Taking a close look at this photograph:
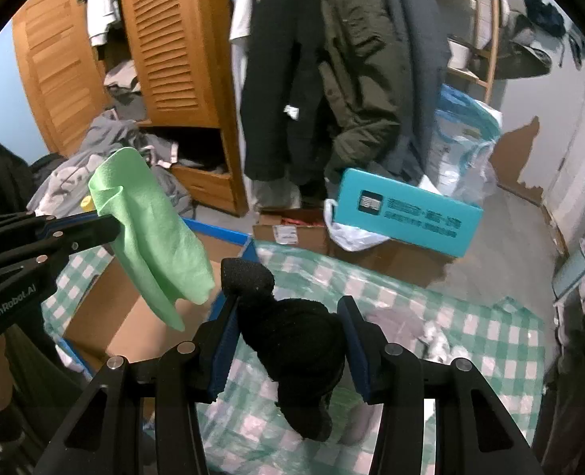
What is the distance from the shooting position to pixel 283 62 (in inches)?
18.03

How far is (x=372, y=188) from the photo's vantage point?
508mm

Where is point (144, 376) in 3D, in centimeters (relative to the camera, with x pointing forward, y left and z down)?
(6.1, 4.9, 4.6)

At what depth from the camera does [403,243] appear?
1.826ft

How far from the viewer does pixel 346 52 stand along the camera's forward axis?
45.0 centimetres

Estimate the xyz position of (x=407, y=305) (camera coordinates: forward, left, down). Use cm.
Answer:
(38.1, -19.8, 11.6)

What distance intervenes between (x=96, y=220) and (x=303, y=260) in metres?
0.351

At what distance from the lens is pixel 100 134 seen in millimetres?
685

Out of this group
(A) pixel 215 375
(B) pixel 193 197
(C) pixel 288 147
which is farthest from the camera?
(B) pixel 193 197

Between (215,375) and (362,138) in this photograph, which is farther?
(362,138)

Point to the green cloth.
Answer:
(156, 242)

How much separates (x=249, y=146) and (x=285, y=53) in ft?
0.865

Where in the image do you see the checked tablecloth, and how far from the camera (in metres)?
(420, 302), 0.378 metres

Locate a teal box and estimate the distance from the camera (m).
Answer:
(408,218), 0.507 m

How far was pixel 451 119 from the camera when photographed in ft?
1.364

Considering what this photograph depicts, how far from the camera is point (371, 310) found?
0.387 m

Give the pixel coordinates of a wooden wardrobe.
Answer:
(172, 62)

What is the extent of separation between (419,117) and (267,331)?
490 mm

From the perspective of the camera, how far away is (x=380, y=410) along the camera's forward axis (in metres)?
0.232

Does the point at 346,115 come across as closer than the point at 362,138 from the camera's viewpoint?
No

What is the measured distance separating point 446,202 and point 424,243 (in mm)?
112
